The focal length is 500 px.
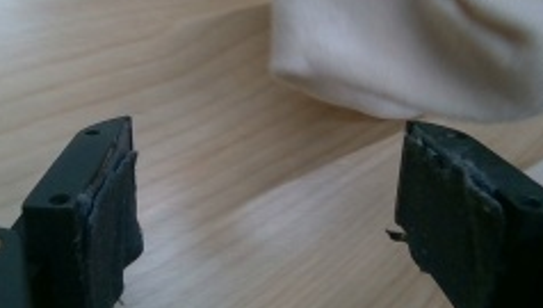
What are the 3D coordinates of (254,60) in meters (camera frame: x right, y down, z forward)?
(-0.006, -0.032, 0.172)

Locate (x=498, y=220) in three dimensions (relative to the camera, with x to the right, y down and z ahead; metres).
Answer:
(0.032, 0.010, 0.075)

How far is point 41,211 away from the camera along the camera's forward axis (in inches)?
2.55

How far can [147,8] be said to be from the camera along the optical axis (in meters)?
0.169

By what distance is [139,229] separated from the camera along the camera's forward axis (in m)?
0.117

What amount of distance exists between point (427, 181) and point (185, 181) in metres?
0.064

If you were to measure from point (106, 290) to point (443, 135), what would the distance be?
6.6 cm

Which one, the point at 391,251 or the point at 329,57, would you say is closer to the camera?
the point at 329,57

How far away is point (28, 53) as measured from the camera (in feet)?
0.454

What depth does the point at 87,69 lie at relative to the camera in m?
0.143

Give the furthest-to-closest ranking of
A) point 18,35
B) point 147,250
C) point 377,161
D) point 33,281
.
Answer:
point 377,161
point 18,35
point 147,250
point 33,281

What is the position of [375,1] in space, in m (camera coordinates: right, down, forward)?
(0.023, -0.035, 0.116)

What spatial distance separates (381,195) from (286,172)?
31mm

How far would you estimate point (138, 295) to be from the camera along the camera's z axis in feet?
0.361

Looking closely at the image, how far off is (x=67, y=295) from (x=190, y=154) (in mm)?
73

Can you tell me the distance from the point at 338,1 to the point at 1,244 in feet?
0.290

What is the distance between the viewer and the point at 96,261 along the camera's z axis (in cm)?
7.2

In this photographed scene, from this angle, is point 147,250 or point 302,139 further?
point 302,139

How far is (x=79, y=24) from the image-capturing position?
0.501ft

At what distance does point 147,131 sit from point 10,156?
0.121 ft

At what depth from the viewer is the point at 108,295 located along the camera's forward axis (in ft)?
0.258

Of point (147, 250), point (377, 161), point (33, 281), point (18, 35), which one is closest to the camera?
point (33, 281)

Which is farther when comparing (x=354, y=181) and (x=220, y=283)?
(x=354, y=181)
